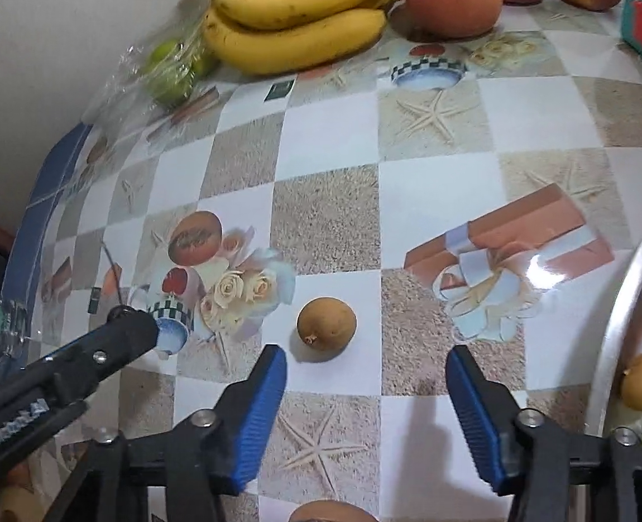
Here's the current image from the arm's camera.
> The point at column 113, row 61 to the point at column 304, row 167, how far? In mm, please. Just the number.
429
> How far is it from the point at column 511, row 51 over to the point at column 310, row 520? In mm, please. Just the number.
313
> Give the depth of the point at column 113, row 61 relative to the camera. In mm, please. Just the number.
380
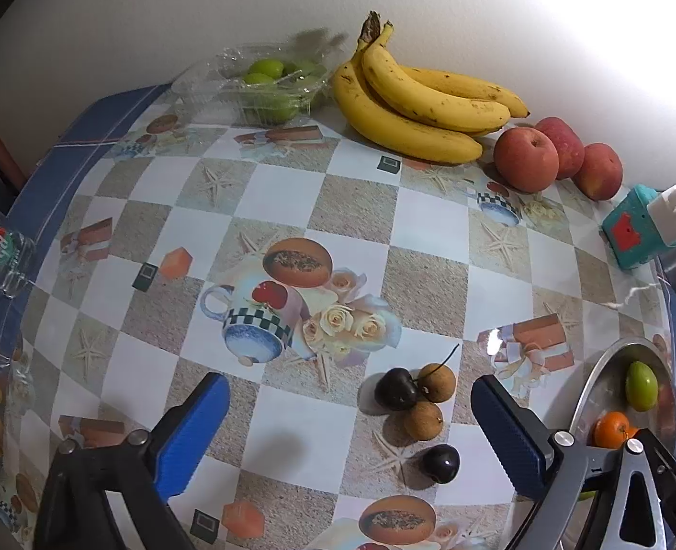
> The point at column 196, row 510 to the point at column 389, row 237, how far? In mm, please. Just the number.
255
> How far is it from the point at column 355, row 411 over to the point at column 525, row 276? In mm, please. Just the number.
182
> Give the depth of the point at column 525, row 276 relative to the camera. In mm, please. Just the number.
220
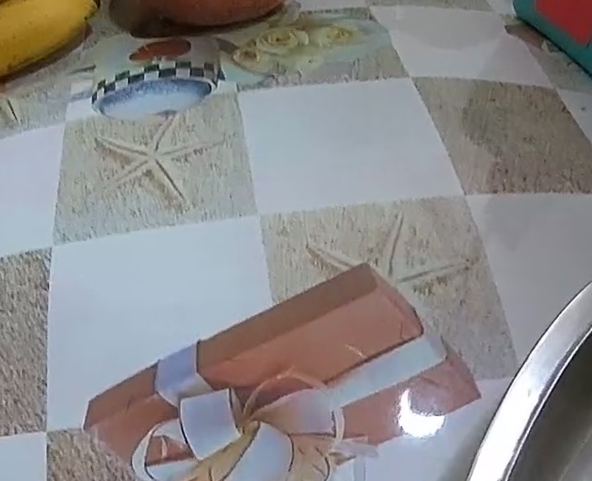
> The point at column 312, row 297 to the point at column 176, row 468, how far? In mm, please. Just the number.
60
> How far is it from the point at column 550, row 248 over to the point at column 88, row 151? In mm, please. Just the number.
160
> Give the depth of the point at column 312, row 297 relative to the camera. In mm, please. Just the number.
158
